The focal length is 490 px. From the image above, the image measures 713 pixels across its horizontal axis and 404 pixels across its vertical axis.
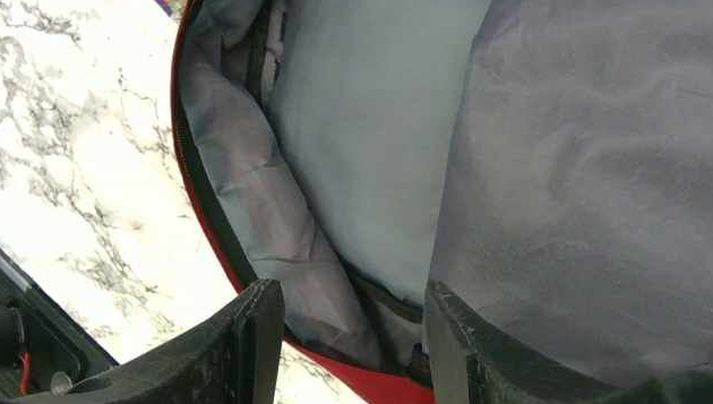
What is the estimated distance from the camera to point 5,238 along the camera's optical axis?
1.612ft

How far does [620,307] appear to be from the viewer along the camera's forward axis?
0.19 meters

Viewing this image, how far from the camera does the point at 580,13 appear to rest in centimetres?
19.1

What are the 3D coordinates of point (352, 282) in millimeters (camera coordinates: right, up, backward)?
(-2, -48, -293)

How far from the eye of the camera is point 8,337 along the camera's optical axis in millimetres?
448

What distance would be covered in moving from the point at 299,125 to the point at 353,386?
0.16 metres

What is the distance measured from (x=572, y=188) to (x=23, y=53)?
520 mm

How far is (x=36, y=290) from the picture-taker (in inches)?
18.52

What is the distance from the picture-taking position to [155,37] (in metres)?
0.40

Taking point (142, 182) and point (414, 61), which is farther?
point (142, 182)

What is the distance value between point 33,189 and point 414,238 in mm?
394

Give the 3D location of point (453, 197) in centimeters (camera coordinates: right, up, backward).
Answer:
(4.4, 0.2, -22.3)

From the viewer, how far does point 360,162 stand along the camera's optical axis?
0.29m

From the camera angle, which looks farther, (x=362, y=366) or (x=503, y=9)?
(x=362, y=366)

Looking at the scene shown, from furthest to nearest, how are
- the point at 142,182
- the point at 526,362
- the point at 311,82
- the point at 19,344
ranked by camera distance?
the point at 19,344 → the point at 142,182 → the point at 311,82 → the point at 526,362

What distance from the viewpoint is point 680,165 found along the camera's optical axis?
170 mm

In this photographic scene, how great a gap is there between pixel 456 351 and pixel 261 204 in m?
0.20

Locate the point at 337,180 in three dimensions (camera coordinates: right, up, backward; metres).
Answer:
(-0.011, 0.012, -0.293)

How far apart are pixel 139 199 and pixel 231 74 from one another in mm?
163

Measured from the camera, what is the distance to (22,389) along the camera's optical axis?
0.46 metres

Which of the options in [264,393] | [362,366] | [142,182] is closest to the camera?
[264,393]

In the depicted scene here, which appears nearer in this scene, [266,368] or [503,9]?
[266,368]
